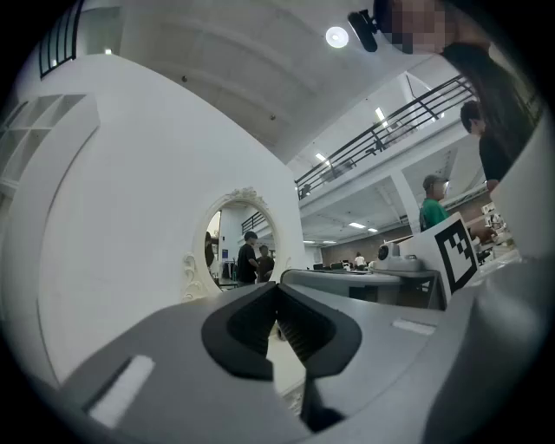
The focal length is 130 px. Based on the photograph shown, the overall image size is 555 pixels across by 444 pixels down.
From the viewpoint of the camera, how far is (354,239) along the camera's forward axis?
567.7 cm

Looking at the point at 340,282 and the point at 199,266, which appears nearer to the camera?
the point at 340,282

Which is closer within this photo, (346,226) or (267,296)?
(267,296)

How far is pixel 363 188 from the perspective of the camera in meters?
2.63

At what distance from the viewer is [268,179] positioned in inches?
42.83

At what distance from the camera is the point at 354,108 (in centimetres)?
315.8

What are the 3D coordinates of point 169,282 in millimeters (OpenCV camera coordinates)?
(-490, 278, 463)

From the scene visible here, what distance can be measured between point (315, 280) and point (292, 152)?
5.75m

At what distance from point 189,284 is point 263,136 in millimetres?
5521

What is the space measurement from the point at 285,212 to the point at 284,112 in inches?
181.00

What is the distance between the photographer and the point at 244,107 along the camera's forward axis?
3.50 meters

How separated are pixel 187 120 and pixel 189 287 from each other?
3.873 feet

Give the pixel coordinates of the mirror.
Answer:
(239,246)

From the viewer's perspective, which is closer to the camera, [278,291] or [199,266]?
[278,291]

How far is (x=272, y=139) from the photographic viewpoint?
15.744 ft

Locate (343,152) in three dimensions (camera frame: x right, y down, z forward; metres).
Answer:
(2.139, -2.225, 3.653)

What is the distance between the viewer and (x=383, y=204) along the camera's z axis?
3675mm

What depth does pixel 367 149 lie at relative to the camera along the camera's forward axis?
3.06m
